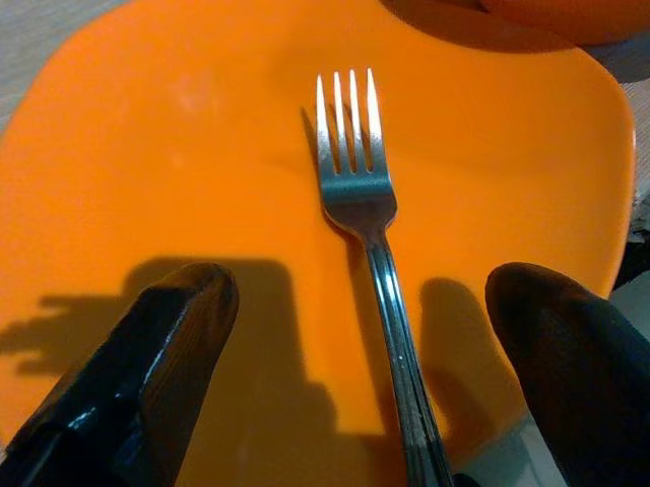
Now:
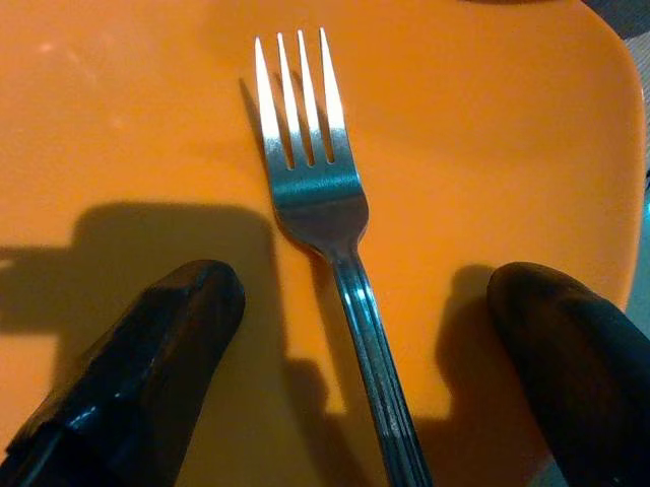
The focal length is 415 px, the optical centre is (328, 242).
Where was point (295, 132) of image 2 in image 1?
[342, 146]
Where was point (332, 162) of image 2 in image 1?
[371, 171]
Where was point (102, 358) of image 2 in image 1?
on the gripper
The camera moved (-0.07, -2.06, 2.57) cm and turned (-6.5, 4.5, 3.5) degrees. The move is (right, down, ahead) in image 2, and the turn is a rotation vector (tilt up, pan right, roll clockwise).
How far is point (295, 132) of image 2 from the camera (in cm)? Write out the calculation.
Match in image 1: (342, 146)
Lens distortion: small
Without the rotation = (342, 146) rotated by (6.5, -4.5, -3.5) degrees = (302, 95)
Parallax in y = 95 - 132 = -37 px
Pixels from centre = 95 - 242 = -147 px
Depth = (focal length · move down - pixels from centre · move ahead) / parallax = (415 · (-2.06) - (-147) · 2.57) / (-37) = (-854.9 - (-377.79)) / (-37) = -477.11 / (-37) = 12.9 cm
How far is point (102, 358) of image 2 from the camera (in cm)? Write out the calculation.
Match in image 1: it moves with the camera, so can't triangulate
Depth ≈ 6.2 cm
